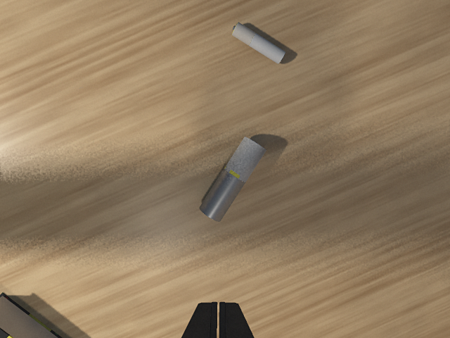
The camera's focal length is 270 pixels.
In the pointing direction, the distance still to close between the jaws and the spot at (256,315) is 10.3 cm.
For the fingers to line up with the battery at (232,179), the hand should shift 1.0 cm to the right.
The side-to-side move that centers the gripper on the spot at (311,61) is 7.6 cm to the right.
